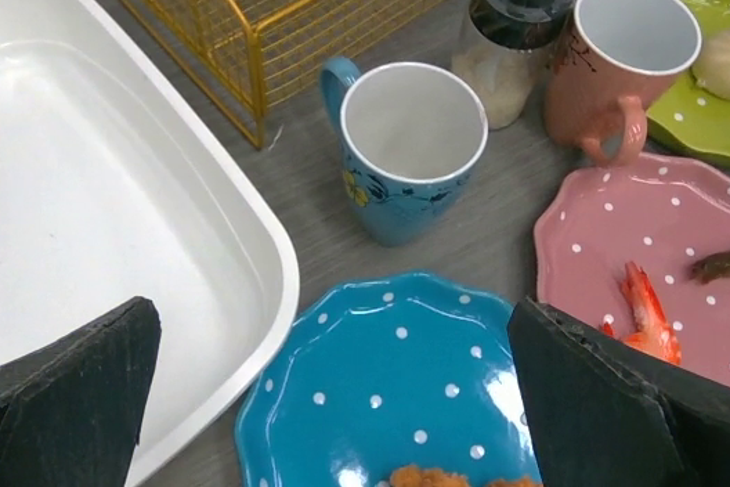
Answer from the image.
Which vertical edge of the frame is the closest one to the pink mug near [629, 47], right or left?
Answer: right
Is a right pan the correct fix for the pink mug near [629, 47] being off-centre?
Answer: yes
